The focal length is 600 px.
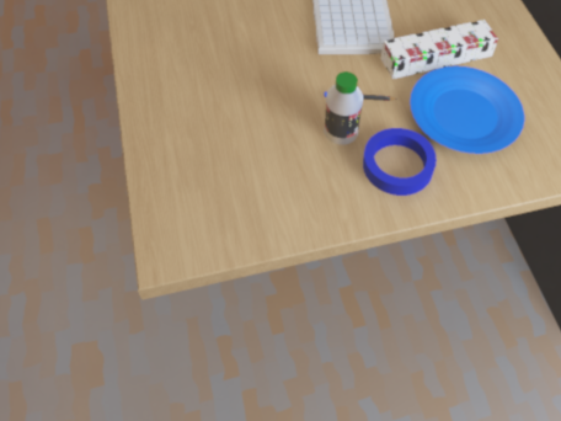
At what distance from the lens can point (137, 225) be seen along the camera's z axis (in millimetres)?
804

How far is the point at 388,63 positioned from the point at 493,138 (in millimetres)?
212

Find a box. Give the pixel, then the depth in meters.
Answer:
(438,48), 0.922 meters

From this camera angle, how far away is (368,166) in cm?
81.9

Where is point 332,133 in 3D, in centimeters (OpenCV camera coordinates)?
(7.6, -11.1, 85.6)

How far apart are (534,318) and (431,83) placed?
0.93 metres

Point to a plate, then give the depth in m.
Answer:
(466, 110), 0.900 m

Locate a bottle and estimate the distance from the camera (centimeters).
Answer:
(343, 110), 80.7 centimeters

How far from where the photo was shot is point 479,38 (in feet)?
3.06

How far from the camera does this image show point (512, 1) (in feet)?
3.43

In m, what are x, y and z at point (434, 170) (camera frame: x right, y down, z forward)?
(0.224, -0.058, 0.844)

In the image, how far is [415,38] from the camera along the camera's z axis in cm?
93.4

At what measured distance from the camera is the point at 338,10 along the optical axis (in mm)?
1004

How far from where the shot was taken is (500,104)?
901 millimetres

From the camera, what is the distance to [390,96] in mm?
912
